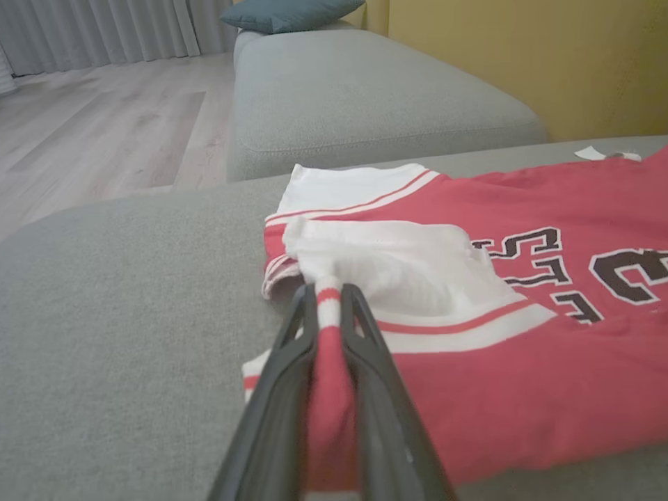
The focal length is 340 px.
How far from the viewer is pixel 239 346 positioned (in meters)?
0.19

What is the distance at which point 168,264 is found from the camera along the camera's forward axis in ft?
0.82

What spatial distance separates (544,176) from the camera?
303mm

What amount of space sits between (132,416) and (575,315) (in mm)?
240

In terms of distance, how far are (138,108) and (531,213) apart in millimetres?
2187

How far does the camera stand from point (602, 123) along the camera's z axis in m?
0.56

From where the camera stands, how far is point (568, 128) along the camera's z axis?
60.8cm

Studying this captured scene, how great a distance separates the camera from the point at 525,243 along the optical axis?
0.778 feet

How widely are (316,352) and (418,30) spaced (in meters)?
1.32

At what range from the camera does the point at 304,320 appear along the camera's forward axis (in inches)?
3.50

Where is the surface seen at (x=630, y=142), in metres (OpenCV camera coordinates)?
(0.364, -0.133, 0.415)

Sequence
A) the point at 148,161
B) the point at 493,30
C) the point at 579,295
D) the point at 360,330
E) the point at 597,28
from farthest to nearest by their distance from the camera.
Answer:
the point at 148,161 > the point at 493,30 > the point at 597,28 > the point at 579,295 > the point at 360,330

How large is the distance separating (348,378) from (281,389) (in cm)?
1.7

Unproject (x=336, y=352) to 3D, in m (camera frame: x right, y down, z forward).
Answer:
(0.001, 0.024, 0.080)

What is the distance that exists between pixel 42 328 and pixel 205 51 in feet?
11.89

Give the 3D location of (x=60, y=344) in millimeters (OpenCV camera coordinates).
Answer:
(-168, 58, 199)

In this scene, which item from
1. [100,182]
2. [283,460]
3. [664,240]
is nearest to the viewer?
[283,460]

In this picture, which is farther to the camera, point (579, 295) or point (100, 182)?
point (100, 182)

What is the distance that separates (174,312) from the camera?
212 millimetres

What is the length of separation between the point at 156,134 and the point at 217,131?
0.29 metres

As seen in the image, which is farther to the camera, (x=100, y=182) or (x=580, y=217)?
(x=100, y=182)

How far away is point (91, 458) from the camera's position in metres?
0.15
